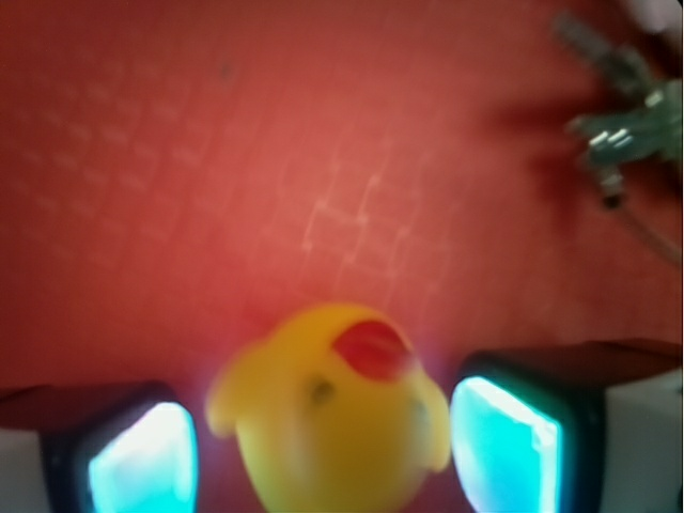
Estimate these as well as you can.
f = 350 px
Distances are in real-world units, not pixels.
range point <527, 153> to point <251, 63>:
7 cm
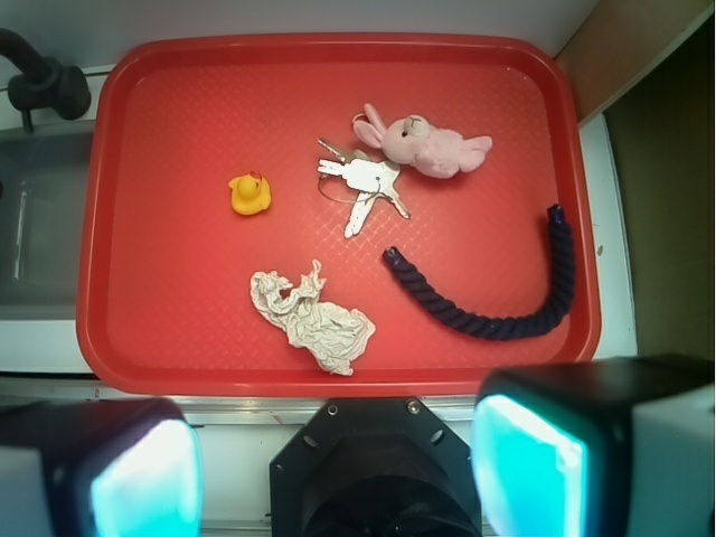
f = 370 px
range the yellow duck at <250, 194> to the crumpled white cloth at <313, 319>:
11 cm
